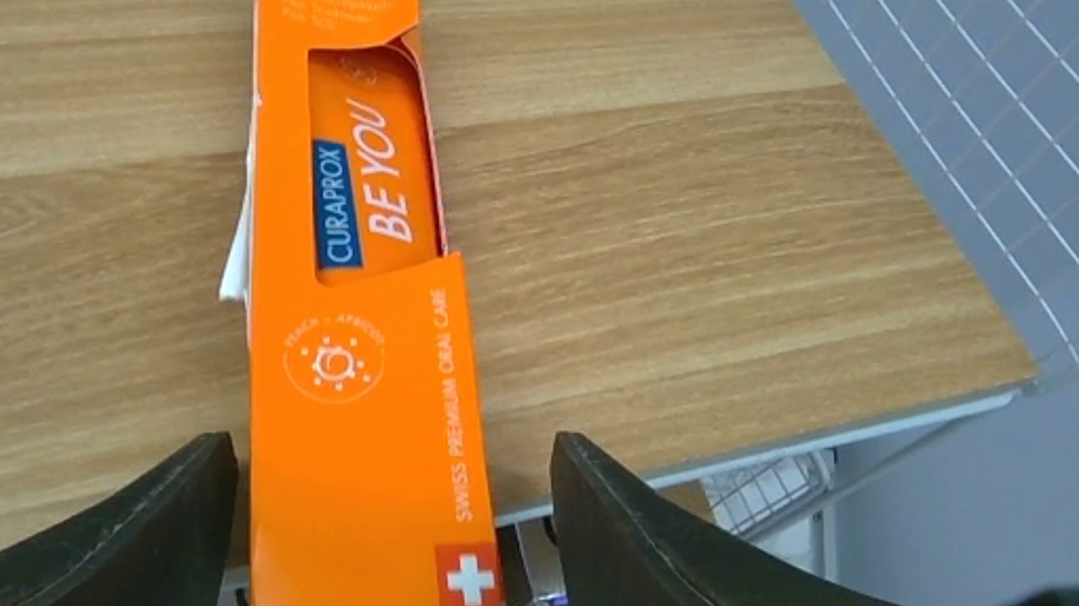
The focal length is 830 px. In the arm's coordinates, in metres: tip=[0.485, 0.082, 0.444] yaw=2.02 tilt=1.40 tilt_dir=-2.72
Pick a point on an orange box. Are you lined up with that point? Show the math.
Orange box: at (368, 480)
Spot straight below the gripper: (390, 451)
Offset right in the image ≈ -0.004 m
Offset up in the image ≈ -0.011 m
Image right, in the arm's axes = (cos(yaw), sin(yaw)) = (cos(2.02), sin(2.02)) = (-0.434, 0.901)
Image up, in the arm's axes = (-sin(yaw), cos(yaw)) = (-0.901, -0.434)
Move = offset right × image right + offset up × image up = -0.004 × (-0.434, 0.901) + (-0.011) × (-0.901, -0.434) = (0.012, 0.001) m
Target = tip + move = (0.485, 0.082) + (0.012, 0.001) = (0.497, 0.083) m
Distance to move = √(0.012² + 0.001²) = 0.012 m
Lined up (within 0.02 m)? 0.012 < 0.02, so yes
